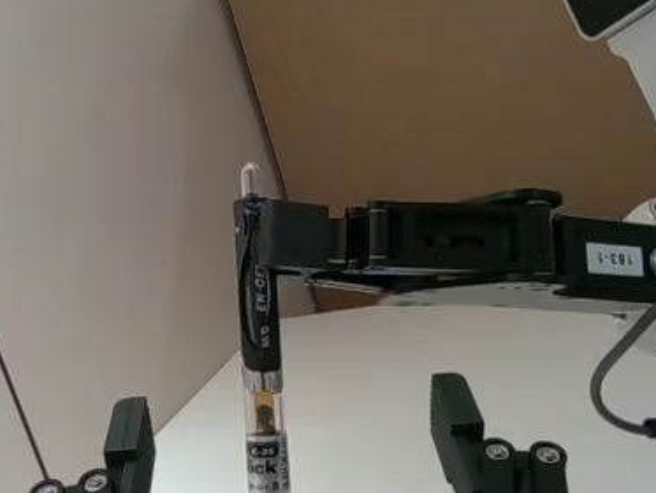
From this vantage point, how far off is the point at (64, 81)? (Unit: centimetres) Approximately 66.8 centimetres
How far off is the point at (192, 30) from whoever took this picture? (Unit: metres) Approximately 0.894 metres
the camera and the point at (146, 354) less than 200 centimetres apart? Yes
